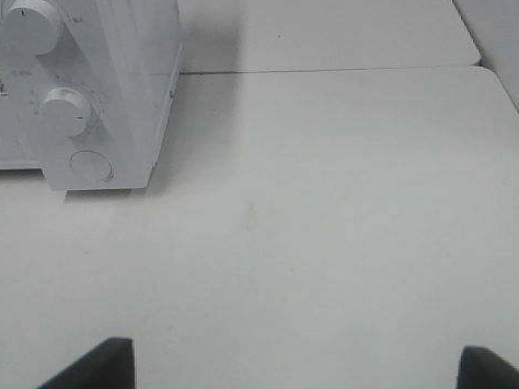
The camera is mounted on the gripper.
What's the minimum gripper opening that fits around the round button at pixel (90, 165)? Give it in cm.
Answer: About 3.6 cm.
